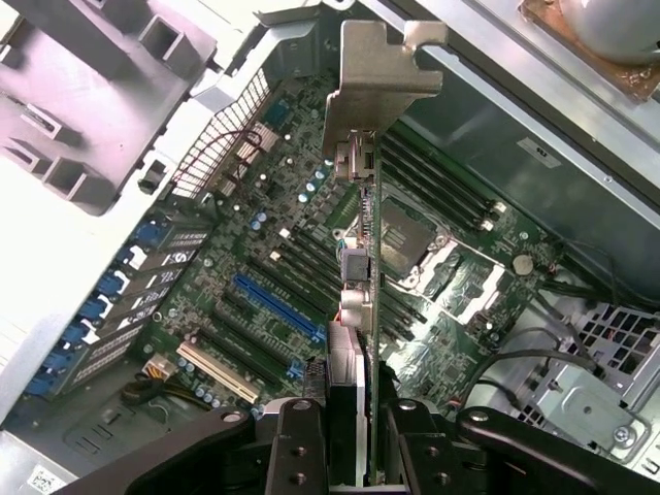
- What's the depth to pixel (406, 310)?
- Approx. 379mm
- Pixel (207, 453) or the motherboard near (257, 257): which one is nearer the camera?
- Pixel (207, 453)
- Depth to pixel (195, 225), please.
- Approx. 320mm
- Can you see whether pixel (26, 395) or pixel (588, 300) is farther from the camera?
- Pixel (588, 300)
- What's the distance to pixel (286, 428) from the camera position?
- Approx. 93mm
- Please tell me the depth of pixel (96, 126) as seen from the camera.
- Approx. 385mm
